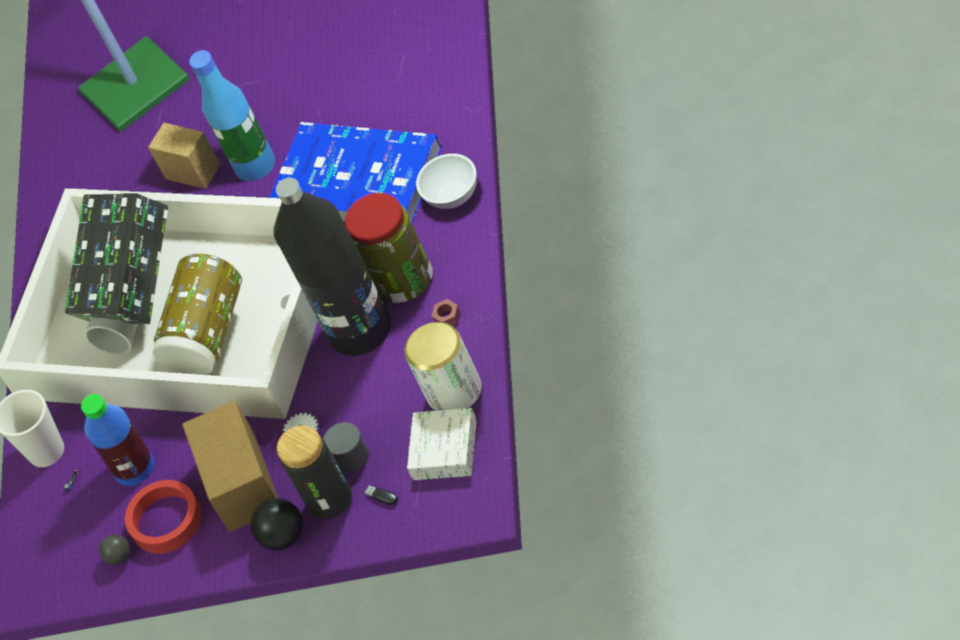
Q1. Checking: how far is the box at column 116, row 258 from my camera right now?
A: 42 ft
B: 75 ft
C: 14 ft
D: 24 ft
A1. C

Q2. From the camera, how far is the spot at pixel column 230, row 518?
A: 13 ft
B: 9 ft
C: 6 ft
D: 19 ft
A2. A

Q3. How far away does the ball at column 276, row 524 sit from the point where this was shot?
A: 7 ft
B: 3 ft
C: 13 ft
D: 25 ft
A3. C

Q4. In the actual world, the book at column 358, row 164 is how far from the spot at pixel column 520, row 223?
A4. 4 ft

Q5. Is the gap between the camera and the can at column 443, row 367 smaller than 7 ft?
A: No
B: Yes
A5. A

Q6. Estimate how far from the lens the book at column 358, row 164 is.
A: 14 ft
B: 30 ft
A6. A

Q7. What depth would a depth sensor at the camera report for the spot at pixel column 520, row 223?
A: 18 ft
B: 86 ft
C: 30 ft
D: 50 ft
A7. A

